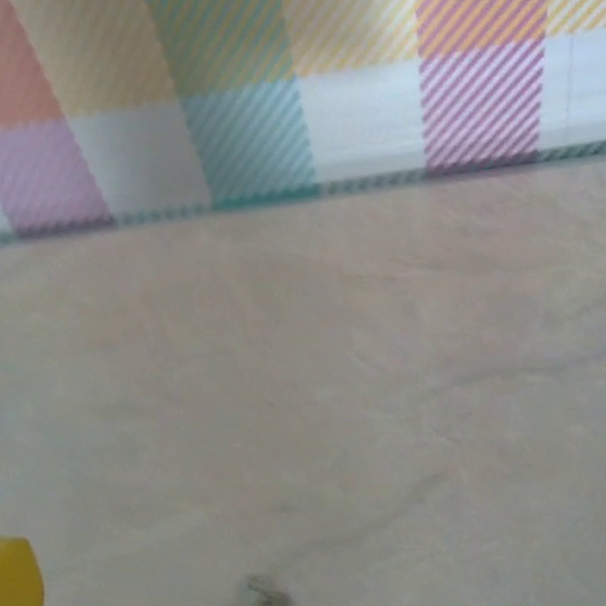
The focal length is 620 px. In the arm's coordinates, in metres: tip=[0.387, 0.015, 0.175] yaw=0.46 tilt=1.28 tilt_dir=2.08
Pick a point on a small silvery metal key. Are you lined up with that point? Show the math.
Small silvery metal key: at (257, 605)
Spot straight below the gripper: below the picture
Error right in the picture ≈ -0.061 m
Error up in the picture ≈ 0.065 m
Picture right, in the arm's axes = (cos(yaw), sin(yaw)) = (cos(0.46), sin(0.46)) = (0.896, 0.444)
Picture up, in the arm's axes = (-sin(yaw), cos(yaw)) = (-0.444, 0.896)
Move = error right · picture right + error up · picture up = -0.061 · (0.896, 0.444) + 0.065 · (-0.444, 0.896) = (-0.084, 0.031) m
Target = tip + move = (0.387, 0.015) + (-0.084, 0.031) = (0.303, 0.046) m
Distance to move = √((-0.084)² + 0.031²) = 0.090 m
Lined up (within 0.02 m)? 0.090 ≥ 0.02, so no
